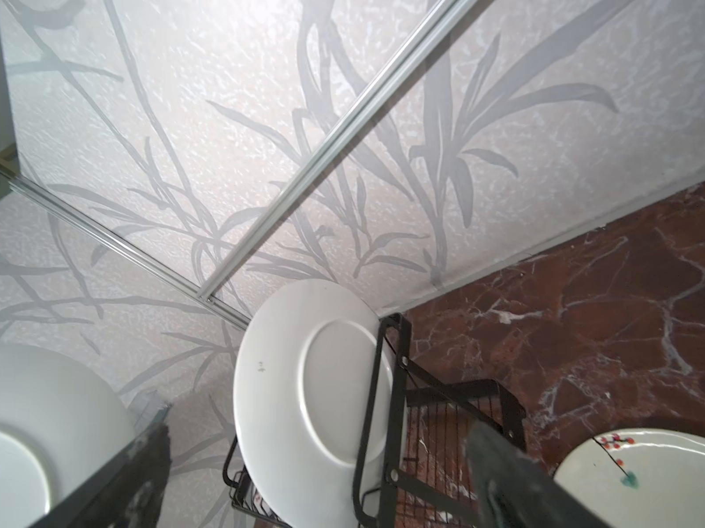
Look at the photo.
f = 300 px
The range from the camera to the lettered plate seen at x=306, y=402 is 223 millimeters.
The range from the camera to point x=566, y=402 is 415 millimeters.
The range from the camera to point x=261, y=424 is 206 millimeters.
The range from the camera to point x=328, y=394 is 243 millimeters.
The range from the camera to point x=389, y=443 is 261 millimeters.
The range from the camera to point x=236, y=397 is 206 millimeters.
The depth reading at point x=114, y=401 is 197 millimeters.
